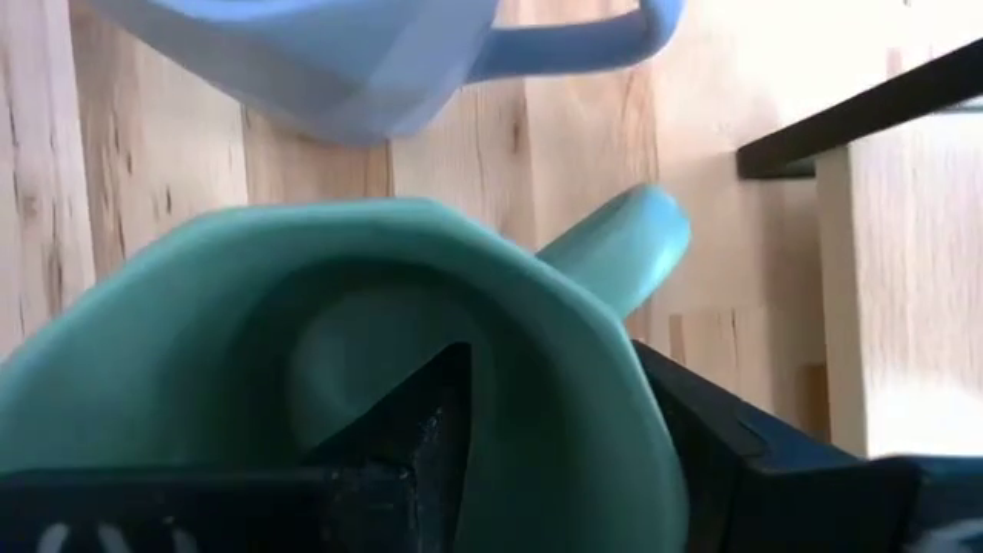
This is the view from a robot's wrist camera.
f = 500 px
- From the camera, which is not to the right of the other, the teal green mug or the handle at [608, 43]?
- The teal green mug
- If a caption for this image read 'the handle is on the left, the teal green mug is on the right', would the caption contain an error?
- Yes
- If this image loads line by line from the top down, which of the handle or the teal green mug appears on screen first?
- The handle
